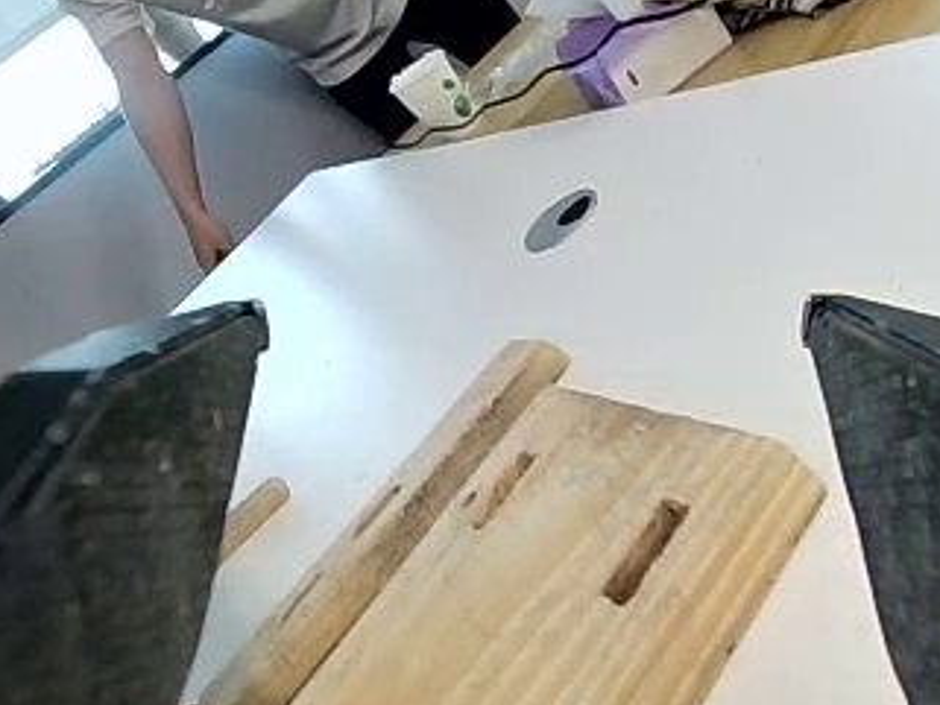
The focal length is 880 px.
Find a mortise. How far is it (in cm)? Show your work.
Pixel: (669, 516)
Endpoints: (612, 602), (677, 505)
Span in pixels = sqrt((677 - 612)^2 + (602 - 505)^2) = 117 px
Actual span: about 3.4 cm
Distance from the camera = focal length * actual span / span in pixels = 880 * 3.4 / 117 = 25.6 cm
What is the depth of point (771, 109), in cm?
49.4
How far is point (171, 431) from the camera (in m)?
0.080
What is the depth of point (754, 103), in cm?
51.4
